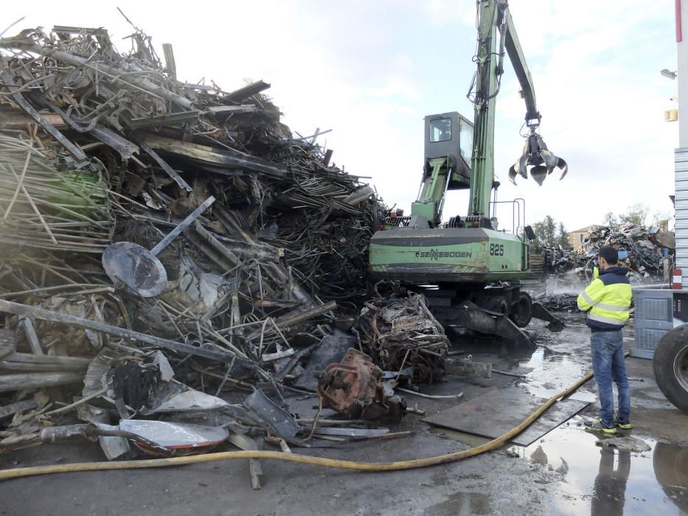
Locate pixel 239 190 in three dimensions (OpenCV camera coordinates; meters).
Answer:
(-1.75, -1.13, 7.77)

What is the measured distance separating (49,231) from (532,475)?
15.9ft

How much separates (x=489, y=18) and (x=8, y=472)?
29.1ft

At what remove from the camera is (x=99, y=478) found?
10.6 ft

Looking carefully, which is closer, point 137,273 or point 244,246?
point 137,273

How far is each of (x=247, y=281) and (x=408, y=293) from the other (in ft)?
9.59

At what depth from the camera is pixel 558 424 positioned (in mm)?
4565

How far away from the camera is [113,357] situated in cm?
435

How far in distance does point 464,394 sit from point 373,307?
5.83 ft

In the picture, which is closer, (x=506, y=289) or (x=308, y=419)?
(x=308, y=419)

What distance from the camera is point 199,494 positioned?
309cm

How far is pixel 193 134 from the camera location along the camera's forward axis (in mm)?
6943

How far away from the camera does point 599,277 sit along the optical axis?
4514mm

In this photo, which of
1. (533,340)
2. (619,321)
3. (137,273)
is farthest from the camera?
(533,340)

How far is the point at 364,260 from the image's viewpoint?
10.3 meters

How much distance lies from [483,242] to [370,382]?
3.63 meters

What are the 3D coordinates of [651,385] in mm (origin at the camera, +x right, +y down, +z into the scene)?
(3939, 1639, 5954)

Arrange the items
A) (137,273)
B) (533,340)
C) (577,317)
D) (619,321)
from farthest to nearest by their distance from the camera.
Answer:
(577,317), (533,340), (137,273), (619,321)

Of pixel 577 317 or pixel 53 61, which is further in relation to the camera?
pixel 577 317

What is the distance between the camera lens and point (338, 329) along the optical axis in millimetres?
7207

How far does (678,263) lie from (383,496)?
163 inches

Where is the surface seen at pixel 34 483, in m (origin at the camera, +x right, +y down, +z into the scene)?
(-2.09, 1.52, 3.13)

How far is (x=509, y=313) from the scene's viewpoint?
30.9 ft
